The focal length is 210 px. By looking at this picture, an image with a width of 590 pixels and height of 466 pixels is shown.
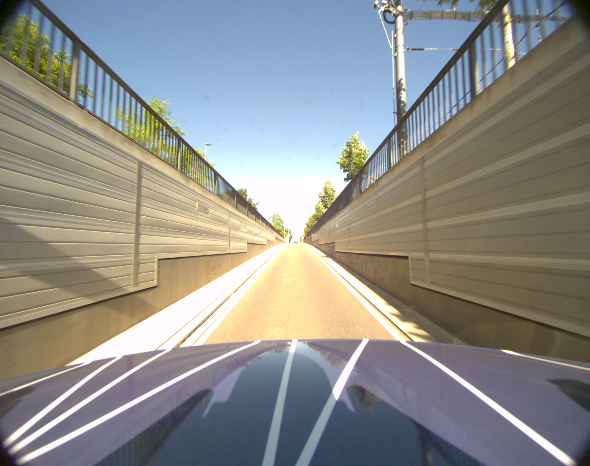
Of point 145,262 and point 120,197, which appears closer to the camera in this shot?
point 120,197

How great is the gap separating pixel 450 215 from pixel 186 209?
5.38m

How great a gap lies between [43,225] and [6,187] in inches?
17.6

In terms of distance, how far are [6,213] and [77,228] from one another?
0.66 m

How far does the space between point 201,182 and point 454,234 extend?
21.4ft

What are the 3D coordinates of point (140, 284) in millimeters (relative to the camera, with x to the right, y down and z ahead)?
(-2708, 900, 3681)

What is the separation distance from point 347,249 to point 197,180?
6.12 metres

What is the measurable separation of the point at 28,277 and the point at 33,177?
1.04m

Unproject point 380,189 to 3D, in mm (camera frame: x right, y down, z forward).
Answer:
(2206, -1124, 5412)

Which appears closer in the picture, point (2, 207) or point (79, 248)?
point (2, 207)

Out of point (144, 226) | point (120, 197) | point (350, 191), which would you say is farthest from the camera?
point (350, 191)

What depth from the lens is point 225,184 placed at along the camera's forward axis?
867cm

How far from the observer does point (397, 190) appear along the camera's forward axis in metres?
4.36

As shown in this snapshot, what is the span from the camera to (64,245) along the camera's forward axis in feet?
8.14

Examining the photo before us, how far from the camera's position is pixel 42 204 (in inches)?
89.5

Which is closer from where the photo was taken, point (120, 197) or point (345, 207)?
point (120, 197)

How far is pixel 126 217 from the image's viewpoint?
340cm

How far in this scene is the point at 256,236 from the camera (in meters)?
14.2

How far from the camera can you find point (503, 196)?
2.12 meters

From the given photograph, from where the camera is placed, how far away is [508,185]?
81.6 inches

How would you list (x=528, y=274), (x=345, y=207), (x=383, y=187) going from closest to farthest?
(x=528, y=274) < (x=383, y=187) < (x=345, y=207)

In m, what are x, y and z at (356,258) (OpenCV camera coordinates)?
(2.27, 0.94, 7.73)

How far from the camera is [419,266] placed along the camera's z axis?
3607mm
